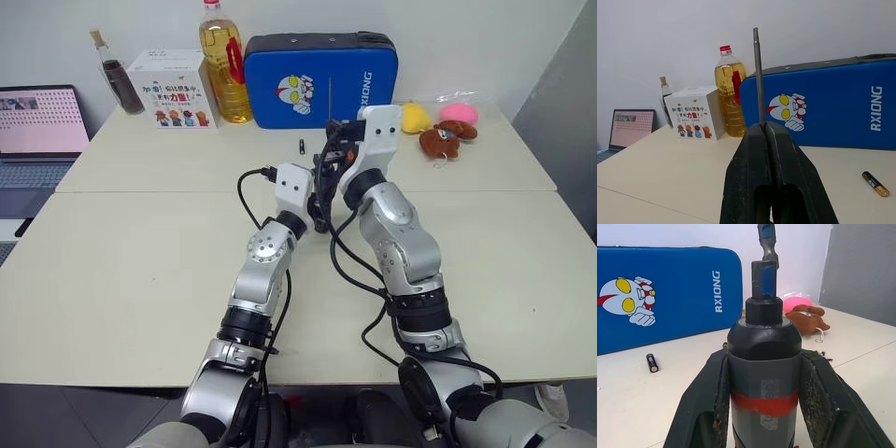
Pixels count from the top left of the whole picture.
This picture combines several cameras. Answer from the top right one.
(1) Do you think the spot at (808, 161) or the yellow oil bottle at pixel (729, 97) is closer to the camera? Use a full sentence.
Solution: Of the two, the spot at (808, 161) and the yellow oil bottle at pixel (729, 97), the one nearest the camera is the spot at (808, 161).
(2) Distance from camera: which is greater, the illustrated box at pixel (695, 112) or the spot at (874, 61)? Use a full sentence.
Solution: In this photo, of the illustrated box at pixel (695, 112) and the spot at (874, 61), the more distant one is the illustrated box at pixel (695, 112).
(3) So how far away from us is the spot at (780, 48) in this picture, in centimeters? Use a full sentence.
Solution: The spot at (780, 48) has a depth from the camera of 51.8 centimeters.
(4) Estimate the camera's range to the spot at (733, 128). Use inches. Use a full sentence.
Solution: The camera is separated from the spot at (733, 128) by 21.9 inches.
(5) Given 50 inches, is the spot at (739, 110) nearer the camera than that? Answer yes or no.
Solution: Yes.
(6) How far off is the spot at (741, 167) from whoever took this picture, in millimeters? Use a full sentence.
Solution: In this image, the depth of the spot at (741, 167) is roughly 65 millimeters.
